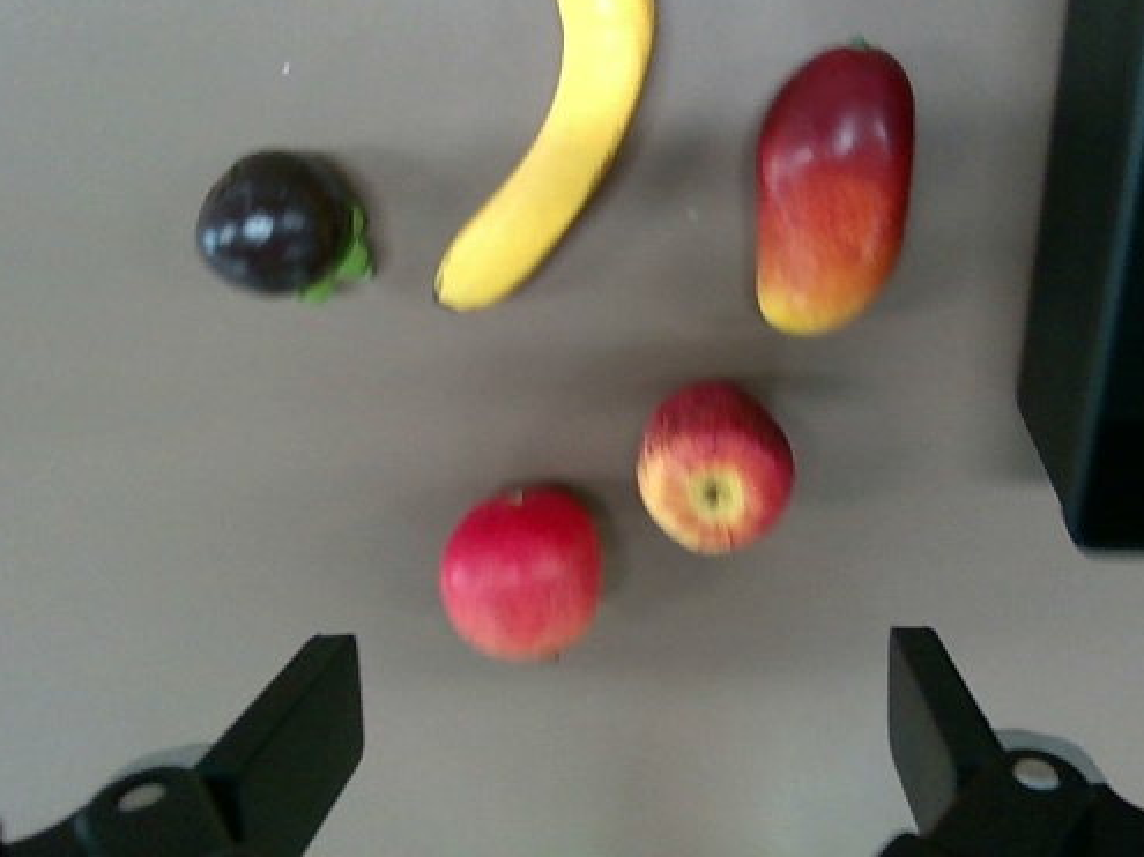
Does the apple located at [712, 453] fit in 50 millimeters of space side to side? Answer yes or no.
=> No.
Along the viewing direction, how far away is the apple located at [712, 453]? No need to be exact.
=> ~384 millimeters.
